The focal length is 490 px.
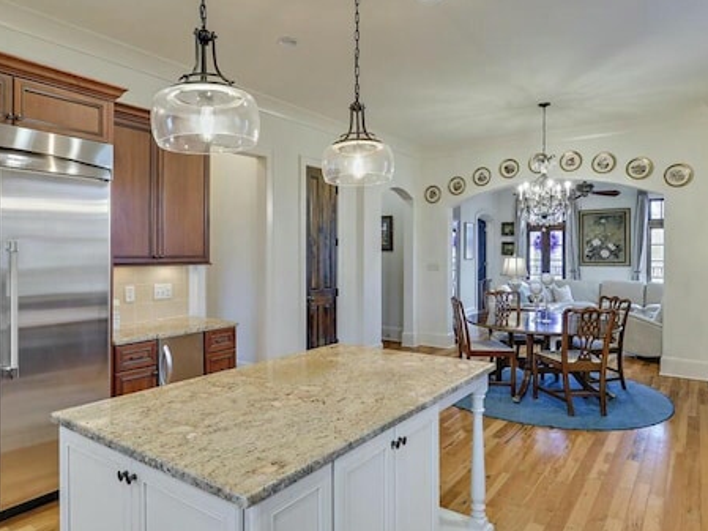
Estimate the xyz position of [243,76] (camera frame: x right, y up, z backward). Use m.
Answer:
(-0.95, 1.63, -4.12)

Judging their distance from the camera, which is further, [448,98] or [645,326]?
[645,326]

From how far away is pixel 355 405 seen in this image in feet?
5.78

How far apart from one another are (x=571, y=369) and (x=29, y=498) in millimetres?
4107

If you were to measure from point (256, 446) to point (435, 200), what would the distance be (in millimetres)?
6332

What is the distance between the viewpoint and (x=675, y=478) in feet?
10.7

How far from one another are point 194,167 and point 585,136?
484cm

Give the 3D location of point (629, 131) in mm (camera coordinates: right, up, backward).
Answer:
(3261, 1595, -5880)

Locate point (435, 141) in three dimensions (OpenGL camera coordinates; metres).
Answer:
(1.13, 1.74, -6.78)

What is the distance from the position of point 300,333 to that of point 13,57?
11.5ft

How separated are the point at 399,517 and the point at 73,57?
136 inches

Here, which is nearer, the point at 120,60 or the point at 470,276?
the point at 120,60

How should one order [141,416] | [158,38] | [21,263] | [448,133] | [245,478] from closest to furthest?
1. [245,478]
2. [141,416]
3. [21,263]
4. [158,38]
5. [448,133]

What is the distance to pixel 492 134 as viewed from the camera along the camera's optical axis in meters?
6.47

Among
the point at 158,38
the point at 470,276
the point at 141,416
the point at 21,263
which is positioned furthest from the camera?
the point at 470,276

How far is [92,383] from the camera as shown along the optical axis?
2.88 m

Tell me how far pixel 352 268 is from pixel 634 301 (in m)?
5.06

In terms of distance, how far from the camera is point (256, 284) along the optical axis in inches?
201

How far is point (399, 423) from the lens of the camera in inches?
67.0

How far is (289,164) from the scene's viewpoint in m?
5.08

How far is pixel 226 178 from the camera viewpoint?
558 cm

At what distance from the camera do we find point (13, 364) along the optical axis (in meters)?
2.52

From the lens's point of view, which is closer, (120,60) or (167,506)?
(167,506)
